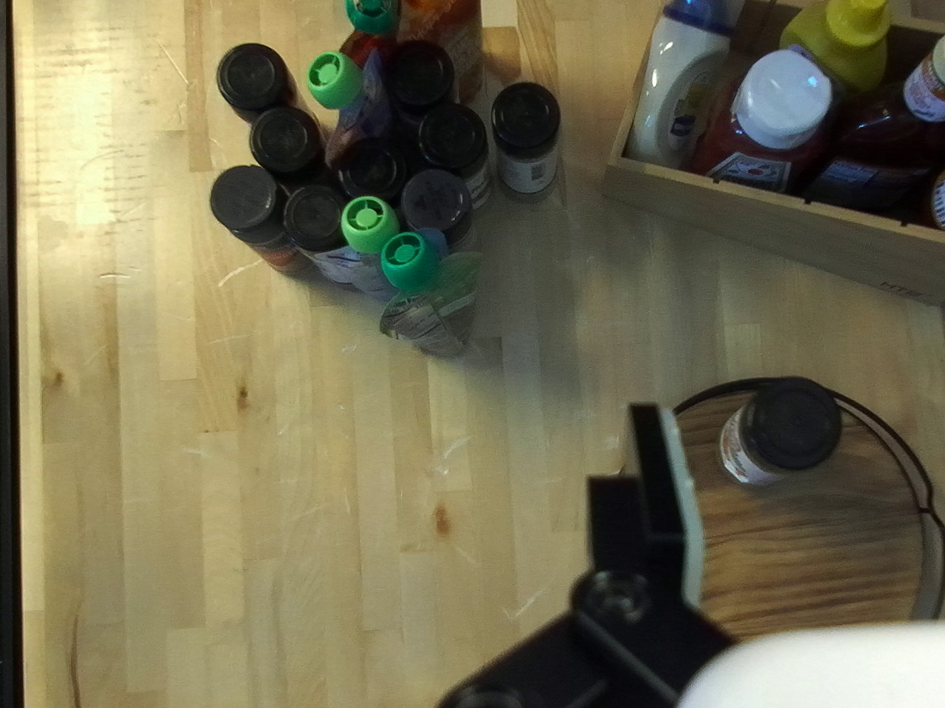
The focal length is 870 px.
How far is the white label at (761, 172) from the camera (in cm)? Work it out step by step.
Real size ≈ 4.9 cm
Edges: (716, 165), (787, 177)
Apparent size = √((787 − 716)² + (177 − 165)²) = 72 px
Depth = focal length × real size ÷ apparent size = 870 × 4.9 ÷ 72 = 59.2 cm
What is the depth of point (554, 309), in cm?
65.2
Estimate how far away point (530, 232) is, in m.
0.66
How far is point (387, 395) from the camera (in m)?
0.64
